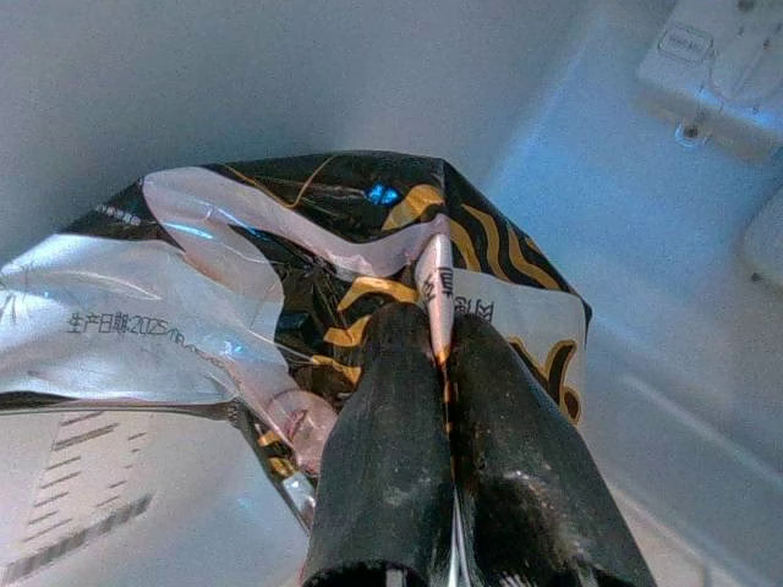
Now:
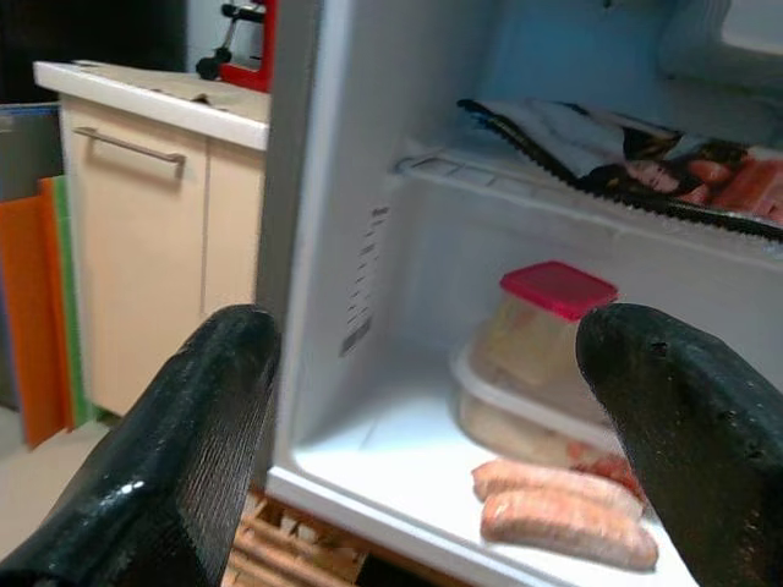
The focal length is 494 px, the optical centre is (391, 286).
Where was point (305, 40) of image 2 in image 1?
out of view
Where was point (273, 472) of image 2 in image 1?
out of view
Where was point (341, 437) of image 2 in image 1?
out of view
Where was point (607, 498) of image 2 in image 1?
out of view
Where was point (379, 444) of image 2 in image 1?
out of view
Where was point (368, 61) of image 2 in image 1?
out of view
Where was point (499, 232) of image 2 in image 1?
hidden
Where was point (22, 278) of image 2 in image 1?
out of view
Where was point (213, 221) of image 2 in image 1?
hidden
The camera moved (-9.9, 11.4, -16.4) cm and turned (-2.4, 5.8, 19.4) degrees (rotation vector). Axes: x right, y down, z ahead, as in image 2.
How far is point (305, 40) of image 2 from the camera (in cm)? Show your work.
Match in image 1: out of view, so can't triangulate
Depth by eye ≈ 22.4 cm
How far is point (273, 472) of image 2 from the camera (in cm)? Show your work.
Match in image 1: out of view, so can't triangulate
Depth by eye ≈ 32.8 cm
